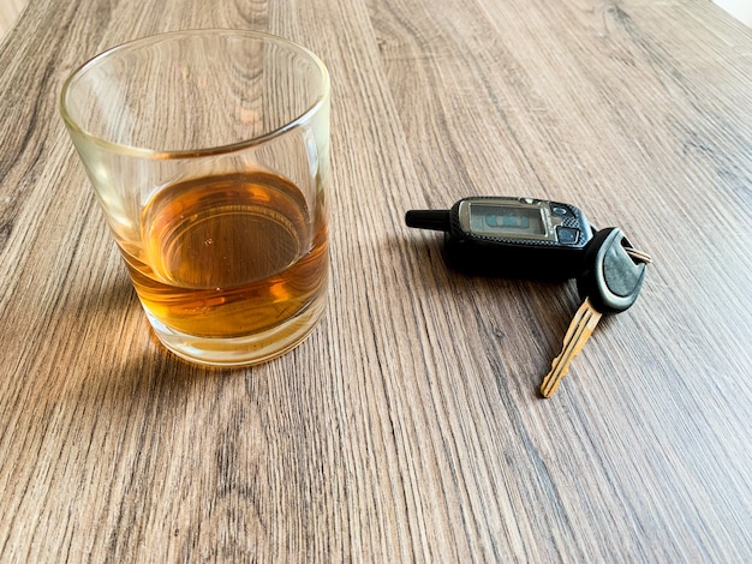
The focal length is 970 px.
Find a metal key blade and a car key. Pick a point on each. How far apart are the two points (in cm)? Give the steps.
Metal key blade: pixel (571, 346), depth ≈ 33.9 cm
Car key: pixel (600, 294), depth ≈ 34.7 cm
Offset in the image plane ≈ 2.2 cm
Depth offset = 34.7 - 33.9 = 0.8 cm
Distance = √(offset in the image plane² + depth offset²) = √(2.2² + 0.8²) = 2.3 cm
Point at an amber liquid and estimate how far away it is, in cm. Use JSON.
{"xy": [230, 256], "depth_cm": 32.4}
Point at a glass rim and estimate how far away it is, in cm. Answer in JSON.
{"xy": [198, 150], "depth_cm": 27.3}
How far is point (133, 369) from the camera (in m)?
0.335
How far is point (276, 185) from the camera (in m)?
0.322
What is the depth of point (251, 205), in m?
0.335
